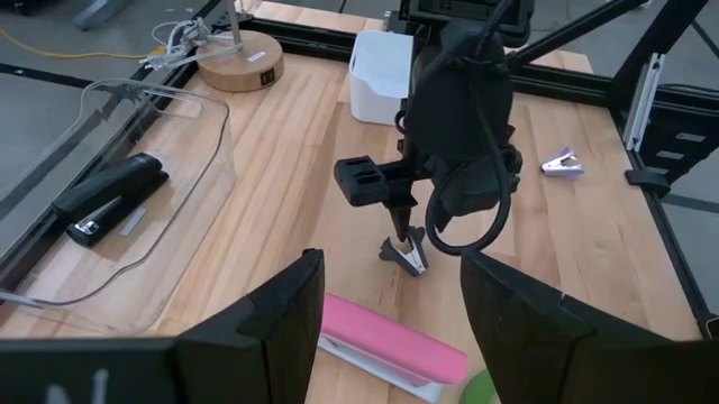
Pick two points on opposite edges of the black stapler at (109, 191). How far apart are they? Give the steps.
Physical size ≈ 5.5 cm
Edges: (97, 173), (125, 215)
Size in pixels = √((125 − 97)² + (215 − 173)²) = 50 px
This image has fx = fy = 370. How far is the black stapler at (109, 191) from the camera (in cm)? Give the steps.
Depth = focal length × physical size / size in pixels = 370 × 5.5 / 50 = 40.7 cm
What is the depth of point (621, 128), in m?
0.614
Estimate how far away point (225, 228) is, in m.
0.429
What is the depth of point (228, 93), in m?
0.586
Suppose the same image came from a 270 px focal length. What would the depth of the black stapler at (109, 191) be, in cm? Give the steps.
Depth = focal length × physical size / size in pixels = 270 × 5.5 / 50 = 29.7 cm
